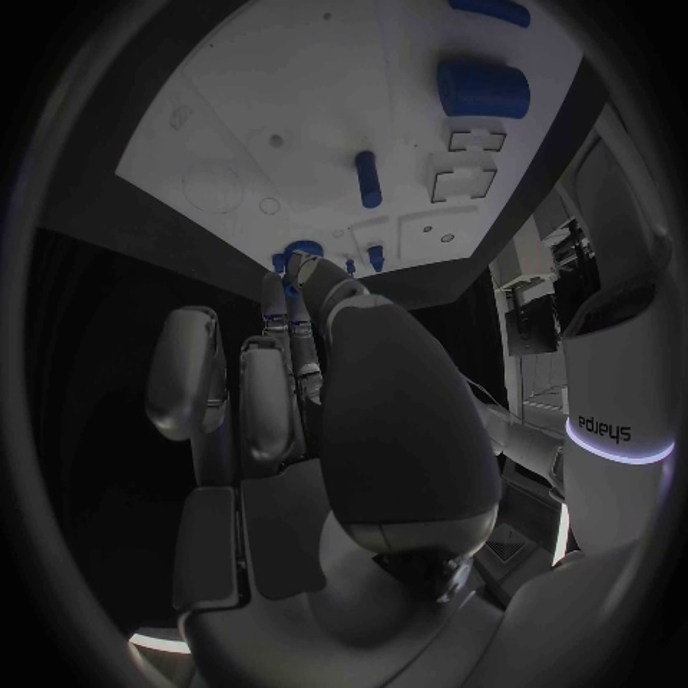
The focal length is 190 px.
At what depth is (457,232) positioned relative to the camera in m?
0.253

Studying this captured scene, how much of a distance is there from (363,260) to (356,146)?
8.13 inches

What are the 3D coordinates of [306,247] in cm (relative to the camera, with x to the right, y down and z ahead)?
(-4.6, -10.7, 25.2)

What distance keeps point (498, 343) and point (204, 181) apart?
5.903 feet

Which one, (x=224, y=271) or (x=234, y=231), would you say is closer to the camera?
(x=234, y=231)

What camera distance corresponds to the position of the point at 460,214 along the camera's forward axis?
209 mm

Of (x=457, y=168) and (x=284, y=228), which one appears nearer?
(x=457, y=168)

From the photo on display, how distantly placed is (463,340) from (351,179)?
1.555 m

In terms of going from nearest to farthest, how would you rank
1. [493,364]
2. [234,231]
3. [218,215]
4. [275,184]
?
1. [275,184]
2. [218,215]
3. [234,231]
4. [493,364]

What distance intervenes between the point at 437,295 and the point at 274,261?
0.563 m

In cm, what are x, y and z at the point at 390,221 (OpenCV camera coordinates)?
(6.8, -13.0, 23.1)

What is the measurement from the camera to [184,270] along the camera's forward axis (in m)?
0.252

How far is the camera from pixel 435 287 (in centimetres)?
52.8

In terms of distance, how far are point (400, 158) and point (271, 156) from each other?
0.115 metres

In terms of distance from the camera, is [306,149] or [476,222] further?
[476,222]

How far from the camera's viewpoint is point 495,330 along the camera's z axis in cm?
125.0

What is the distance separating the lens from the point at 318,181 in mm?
151

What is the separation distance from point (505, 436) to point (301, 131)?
69.6 centimetres

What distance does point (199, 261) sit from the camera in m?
0.247

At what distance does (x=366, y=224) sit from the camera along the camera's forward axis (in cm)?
23.2

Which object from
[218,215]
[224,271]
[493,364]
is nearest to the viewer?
[218,215]

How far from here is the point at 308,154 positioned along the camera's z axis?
4.83 inches

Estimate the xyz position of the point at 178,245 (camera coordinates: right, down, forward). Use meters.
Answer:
(-0.221, -0.108, 0.198)
